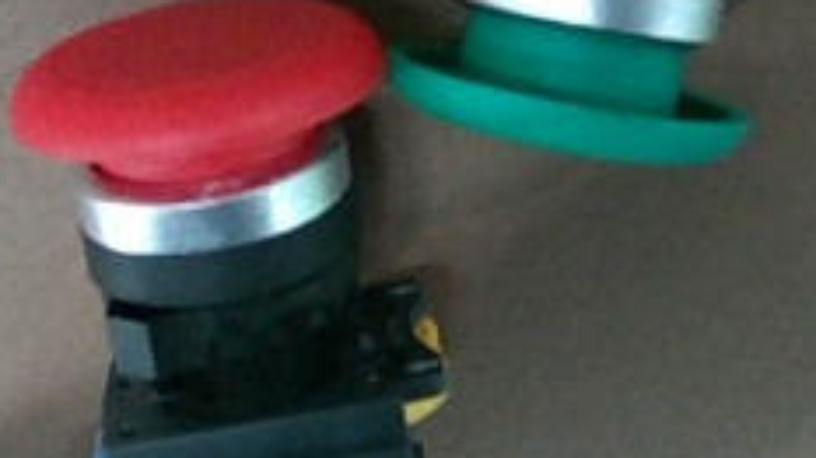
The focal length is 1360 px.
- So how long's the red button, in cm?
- Around 3.8 centimetres.
